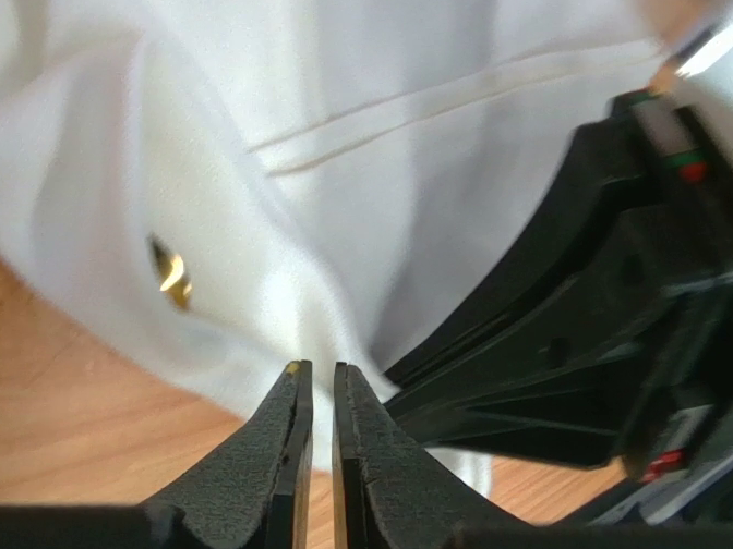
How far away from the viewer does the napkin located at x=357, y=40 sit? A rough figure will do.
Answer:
22 cm
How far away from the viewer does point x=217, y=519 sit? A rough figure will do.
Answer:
7 cm
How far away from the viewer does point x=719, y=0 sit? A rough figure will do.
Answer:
12 cm
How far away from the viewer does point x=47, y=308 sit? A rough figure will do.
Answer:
17 cm
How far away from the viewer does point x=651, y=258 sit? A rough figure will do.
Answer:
15 cm
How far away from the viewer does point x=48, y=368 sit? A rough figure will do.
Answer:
18 cm
